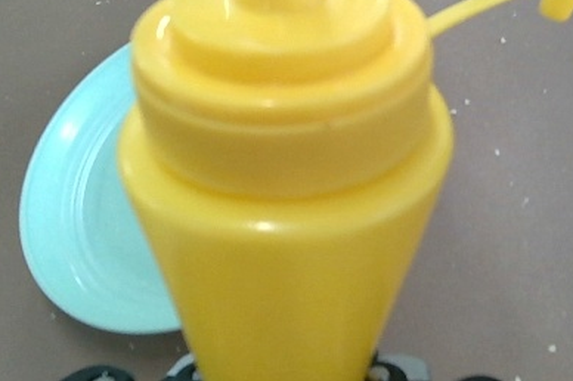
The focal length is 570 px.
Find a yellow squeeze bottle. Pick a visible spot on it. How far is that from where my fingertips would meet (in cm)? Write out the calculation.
Where the fingertips would meet: pixel (318, 333), depth ≈ 16.4 cm
Yellow squeeze bottle: pixel (285, 151), depth ≈ 5.9 cm
Forward = object depth − fingertip depth = 5.9 − 16.4 = -10.5 cm
Right of the fingertips ≈ 0.3 cm
Down from the fingertips ≈ -5.7 cm
Total distance = √(forward² + right² + down²) = √((-10.5)² + 0.3² + (-5.7)²) = 12.0 cm
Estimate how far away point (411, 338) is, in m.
0.26
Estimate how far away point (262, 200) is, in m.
0.06
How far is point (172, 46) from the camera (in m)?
0.06
